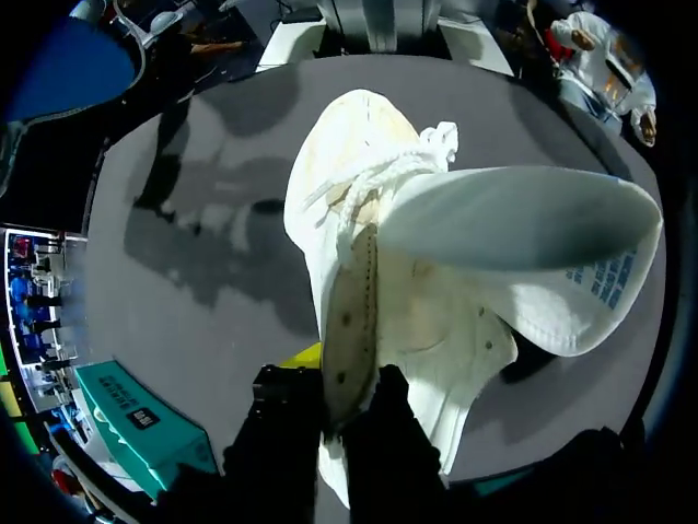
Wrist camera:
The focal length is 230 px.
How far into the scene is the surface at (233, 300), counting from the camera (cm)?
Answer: ~24.9 centimeters
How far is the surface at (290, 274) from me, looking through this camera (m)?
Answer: ~0.239 meters
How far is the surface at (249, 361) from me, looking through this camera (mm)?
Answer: ~244 millimeters
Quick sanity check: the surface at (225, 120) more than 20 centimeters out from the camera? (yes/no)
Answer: Yes
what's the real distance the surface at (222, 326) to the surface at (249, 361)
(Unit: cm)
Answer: ~5.6 centimeters
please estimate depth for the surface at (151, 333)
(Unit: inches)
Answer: ~11.0 inches
